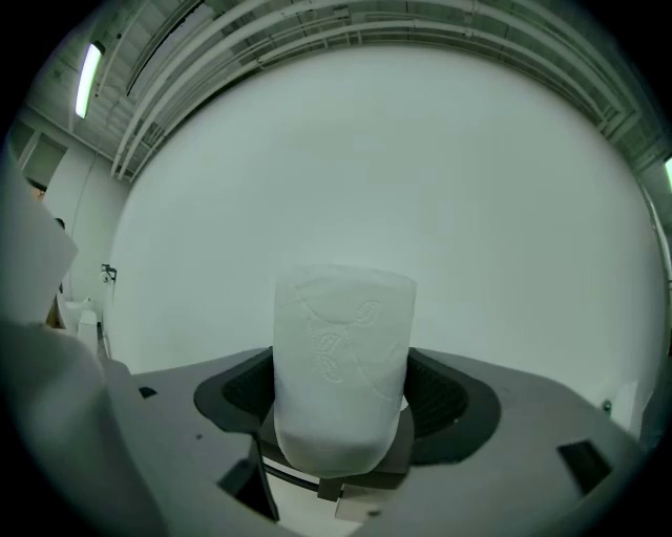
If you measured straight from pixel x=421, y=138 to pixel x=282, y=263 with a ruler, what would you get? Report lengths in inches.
11.5 in
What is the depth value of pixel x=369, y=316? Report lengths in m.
0.062 m
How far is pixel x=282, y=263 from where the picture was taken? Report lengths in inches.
7.9 in
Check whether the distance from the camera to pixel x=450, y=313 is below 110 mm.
No
